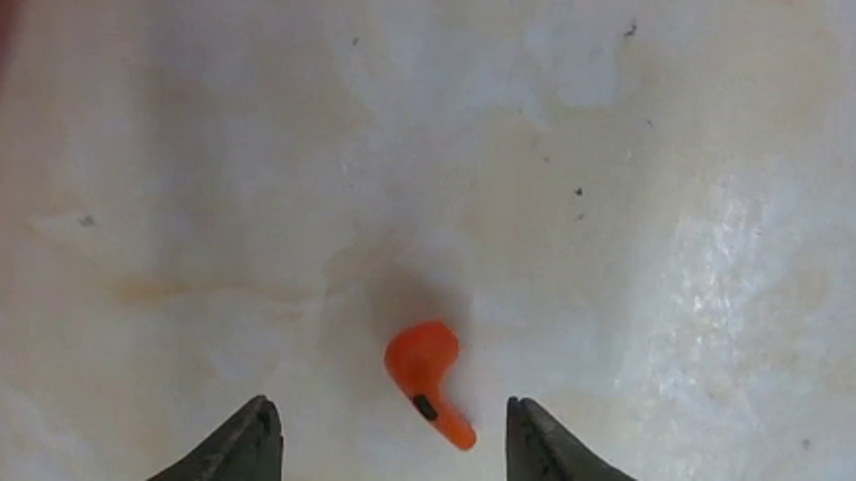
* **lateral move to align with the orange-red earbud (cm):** 0.6 to the right
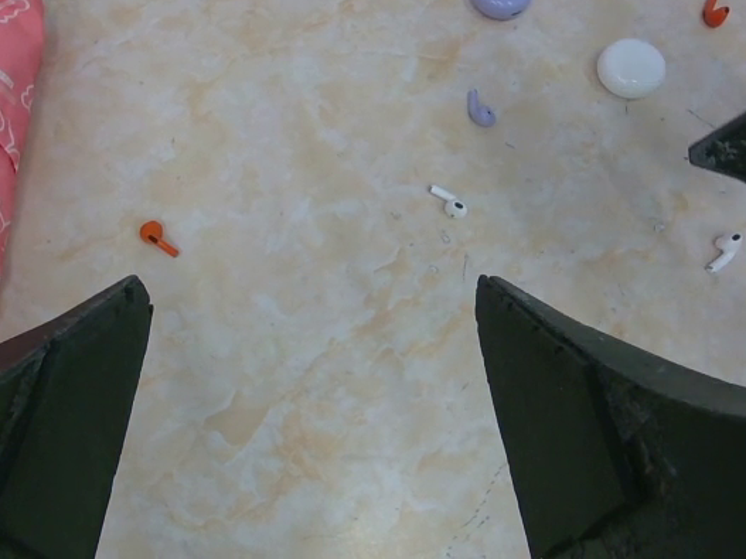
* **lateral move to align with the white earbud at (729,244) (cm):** 29.2 to the right
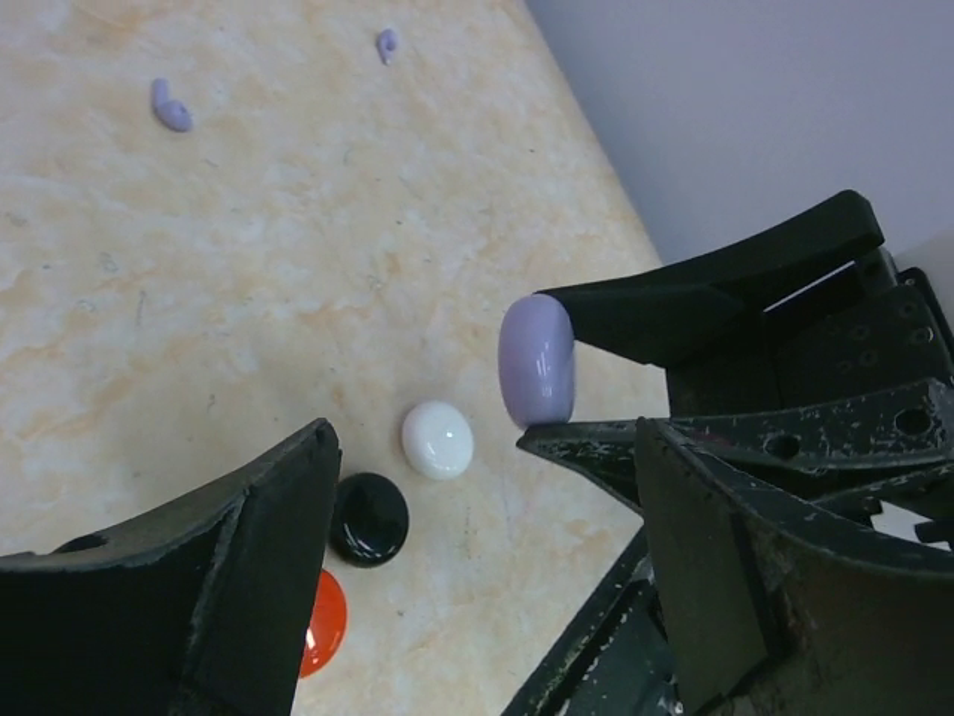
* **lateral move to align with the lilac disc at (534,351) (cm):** 1.4 to the right
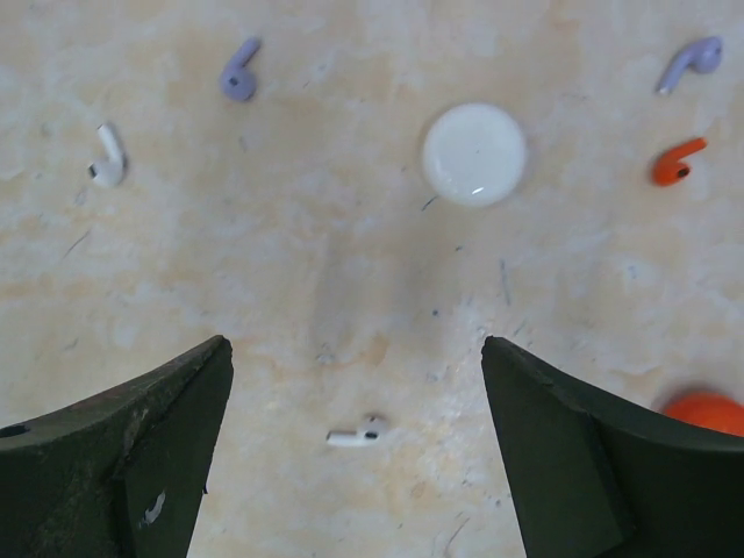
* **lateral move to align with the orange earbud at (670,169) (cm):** 15.0 to the right
